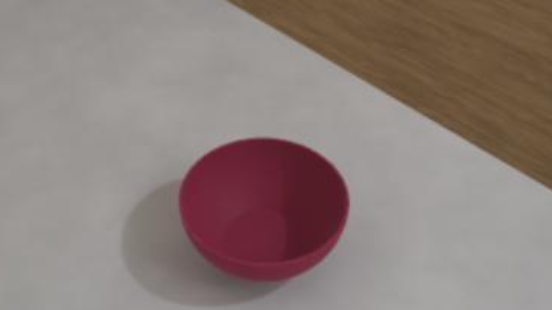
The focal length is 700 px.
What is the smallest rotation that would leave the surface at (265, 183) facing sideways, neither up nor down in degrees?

approximately 38 degrees

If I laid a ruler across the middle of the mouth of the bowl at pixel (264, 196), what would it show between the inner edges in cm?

approximately 11.1 cm

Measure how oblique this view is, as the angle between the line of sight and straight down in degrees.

approximately 45 degrees

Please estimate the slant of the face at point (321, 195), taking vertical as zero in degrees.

approximately 28 degrees

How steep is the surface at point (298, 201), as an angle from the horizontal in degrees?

approximately 47 degrees

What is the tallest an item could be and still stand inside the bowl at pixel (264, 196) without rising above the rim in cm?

approximately 4.8 cm

